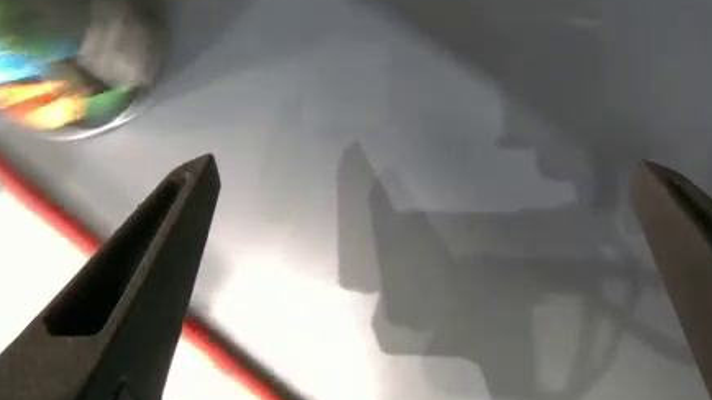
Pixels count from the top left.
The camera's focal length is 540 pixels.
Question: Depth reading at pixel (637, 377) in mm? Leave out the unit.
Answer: 214

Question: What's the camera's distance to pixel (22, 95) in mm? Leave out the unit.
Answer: 201

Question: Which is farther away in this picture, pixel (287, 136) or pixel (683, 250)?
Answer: pixel (287, 136)

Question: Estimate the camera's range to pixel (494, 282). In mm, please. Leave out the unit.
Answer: 223

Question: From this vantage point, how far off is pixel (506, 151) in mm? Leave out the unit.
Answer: 231

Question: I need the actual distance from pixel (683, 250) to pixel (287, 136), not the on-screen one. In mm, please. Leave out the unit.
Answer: 174

